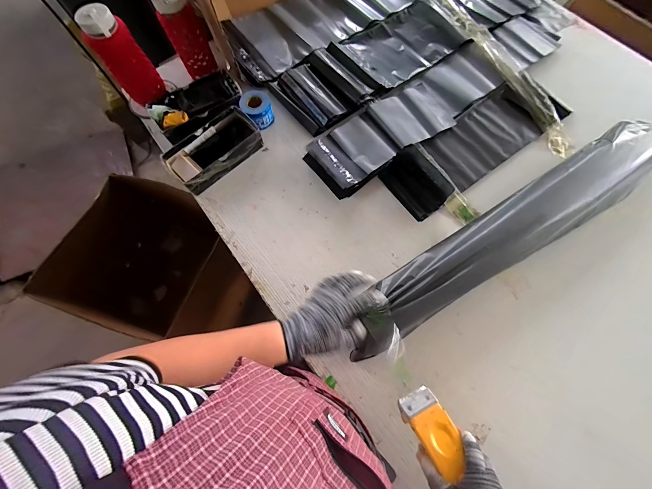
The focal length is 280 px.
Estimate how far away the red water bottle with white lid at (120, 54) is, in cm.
66.5
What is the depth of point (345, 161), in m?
0.65
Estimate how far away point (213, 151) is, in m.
0.65
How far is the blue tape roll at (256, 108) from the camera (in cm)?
71.4
